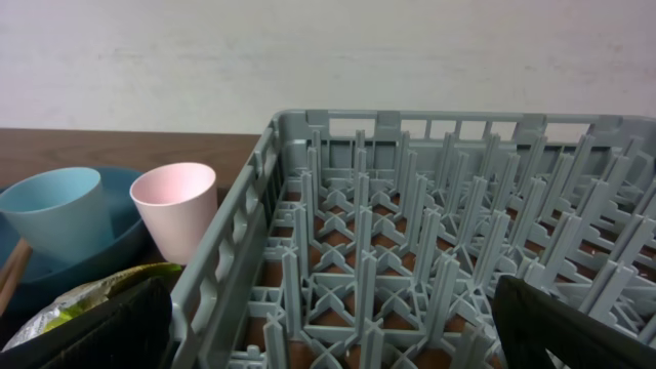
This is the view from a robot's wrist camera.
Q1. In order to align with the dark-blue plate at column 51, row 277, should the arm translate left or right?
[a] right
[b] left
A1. b

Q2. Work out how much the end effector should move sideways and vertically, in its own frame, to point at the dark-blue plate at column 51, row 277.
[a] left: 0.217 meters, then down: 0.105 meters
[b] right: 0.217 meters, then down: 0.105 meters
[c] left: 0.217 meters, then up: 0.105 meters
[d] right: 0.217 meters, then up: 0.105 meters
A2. a

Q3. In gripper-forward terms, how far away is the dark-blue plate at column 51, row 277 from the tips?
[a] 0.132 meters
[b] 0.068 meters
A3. a

